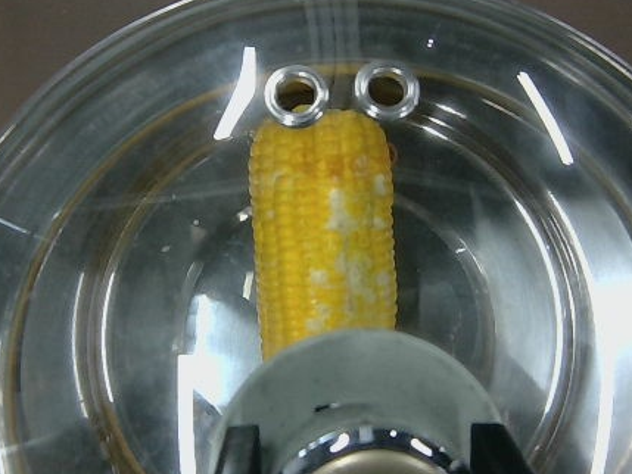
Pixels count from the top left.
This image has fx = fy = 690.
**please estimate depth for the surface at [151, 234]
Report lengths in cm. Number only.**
23.0

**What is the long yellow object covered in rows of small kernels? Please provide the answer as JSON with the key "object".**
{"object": "corn"}

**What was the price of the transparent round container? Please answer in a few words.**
The photo cannot show this.

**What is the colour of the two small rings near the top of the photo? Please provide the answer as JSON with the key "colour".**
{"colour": "silver"}

